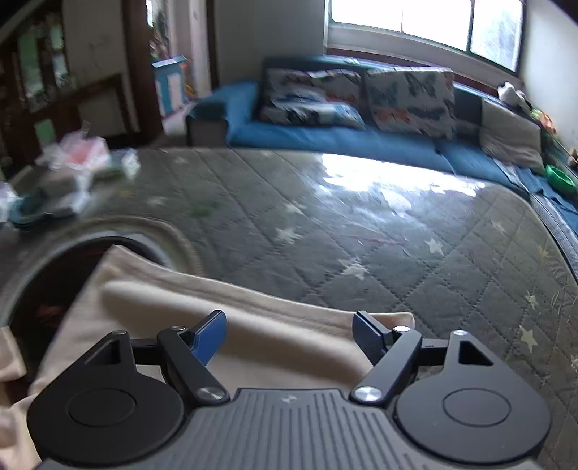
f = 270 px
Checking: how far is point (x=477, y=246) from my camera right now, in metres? About 0.260 m
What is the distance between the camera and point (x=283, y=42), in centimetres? About 144.9 cm
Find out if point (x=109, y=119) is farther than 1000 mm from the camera Yes
